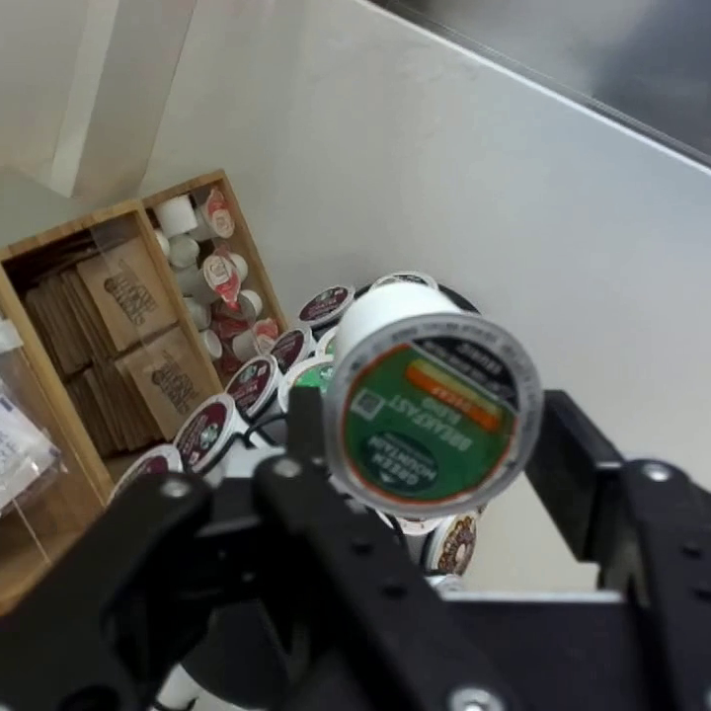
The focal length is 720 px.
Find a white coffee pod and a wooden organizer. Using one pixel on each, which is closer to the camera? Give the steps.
White coffee pod: pixel (433, 421), depth ≈ 16.0 cm
Wooden organizer: pixel (71, 494), depth ≈ 40.2 cm
Depths: 16.0 < 40.2
Answer: white coffee pod
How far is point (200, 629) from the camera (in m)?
0.121
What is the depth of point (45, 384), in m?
0.388
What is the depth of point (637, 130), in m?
0.506
